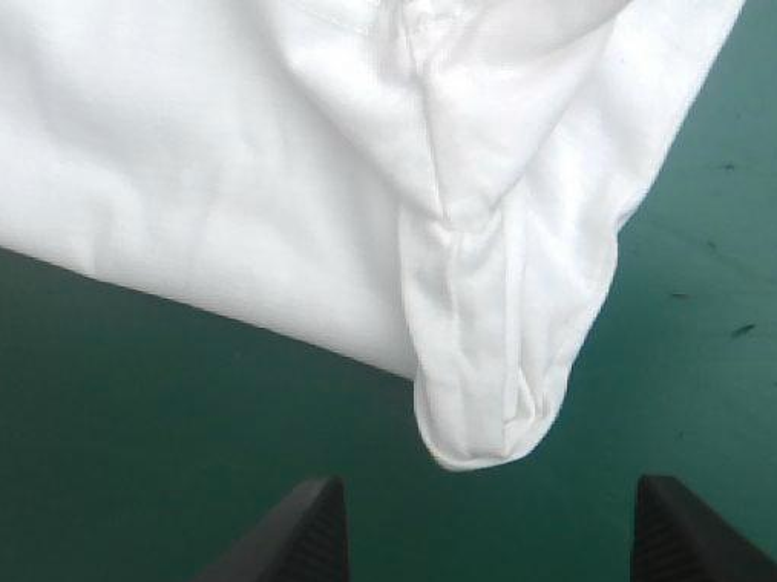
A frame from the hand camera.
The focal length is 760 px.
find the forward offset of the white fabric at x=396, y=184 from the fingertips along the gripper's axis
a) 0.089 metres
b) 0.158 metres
a) 0.089 metres
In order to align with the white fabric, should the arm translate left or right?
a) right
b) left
b) left
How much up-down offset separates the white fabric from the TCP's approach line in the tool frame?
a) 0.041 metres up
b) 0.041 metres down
a) 0.041 metres up
